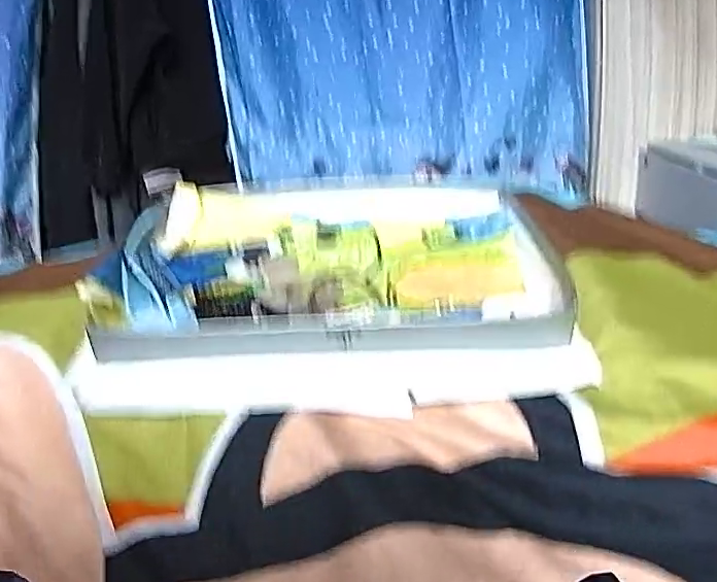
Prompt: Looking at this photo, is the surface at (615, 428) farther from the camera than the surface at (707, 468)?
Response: yes

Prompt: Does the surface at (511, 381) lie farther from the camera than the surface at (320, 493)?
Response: yes

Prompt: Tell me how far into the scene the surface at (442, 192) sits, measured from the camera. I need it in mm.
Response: Its depth is about 633 millimetres.

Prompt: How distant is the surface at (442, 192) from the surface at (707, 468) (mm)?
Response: ~389 millimetres

